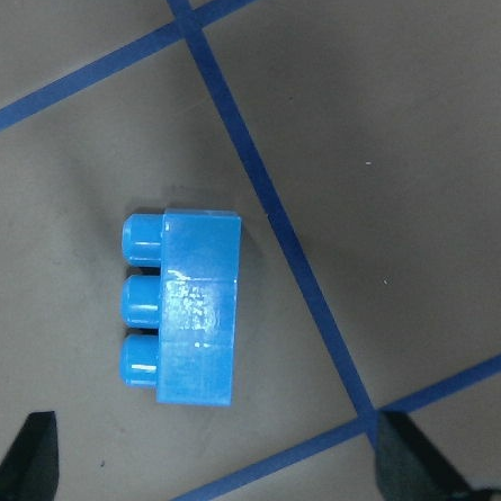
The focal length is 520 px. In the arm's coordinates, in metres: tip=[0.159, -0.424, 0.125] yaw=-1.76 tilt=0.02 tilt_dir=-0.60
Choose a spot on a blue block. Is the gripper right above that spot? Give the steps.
Blue block: at (188, 303)
Where the gripper would land: (205, 332)
Error right in the image ~ -0.008 m
Error up in the image ~ 0.015 m
Image right, in the arm's axes = (cos(yaw), sin(yaw)) = (cos(-1.76), sin(-1.76)) = (-0.188, -0.982)
Image up, in the arm's axes = (-sin(yaw), cos(yaw)) = (0.982, -0.188)
Move = error right * image right + error up * image up = -0.008 * (-0.188, -0.982) + 0.015 * (0.982, -0.188) = (0.016, 0.005) m
Target = tip + move = (0.159, -0.424) + (0.016, 0.005) = (0.175, -0.419) m
Distance to move = sqrt(0.016**2 + 0.005**2) = 0.017 m
Lined up (within 0.02 m)? 0.017 < 0.02, so yes
